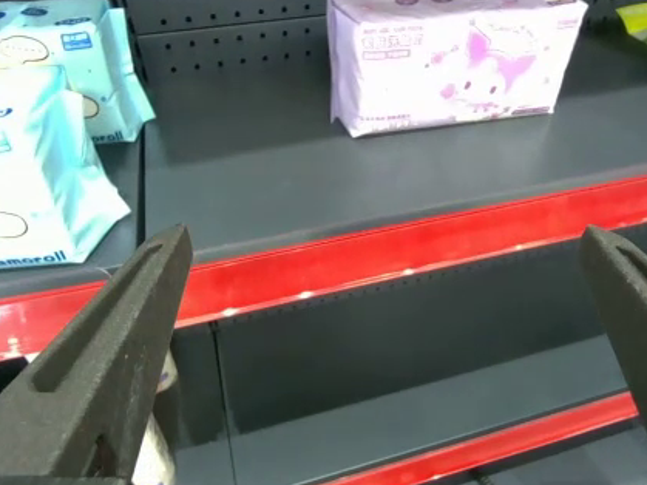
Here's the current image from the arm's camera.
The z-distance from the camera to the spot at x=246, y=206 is 38.6 centimeters.
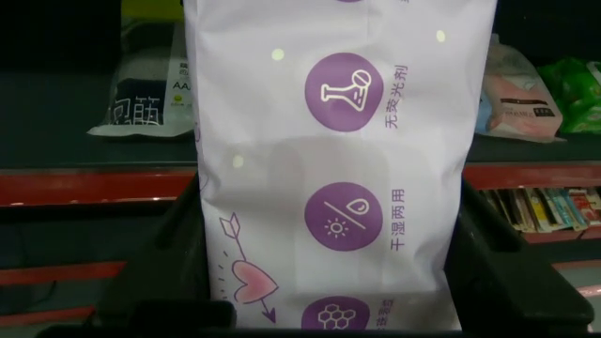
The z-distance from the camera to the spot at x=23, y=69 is 38.2 centimeters.
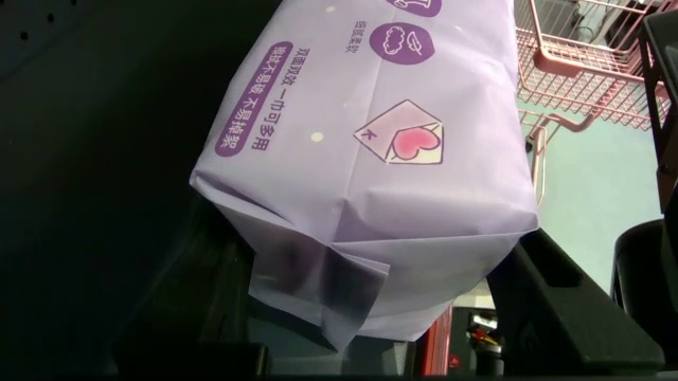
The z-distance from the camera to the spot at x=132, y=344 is 6.8 centimeters.
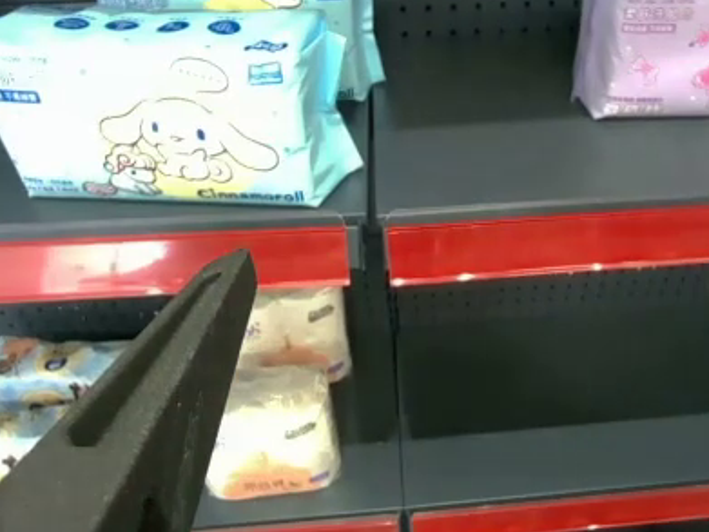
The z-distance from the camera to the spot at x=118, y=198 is 43.9 centimeters.
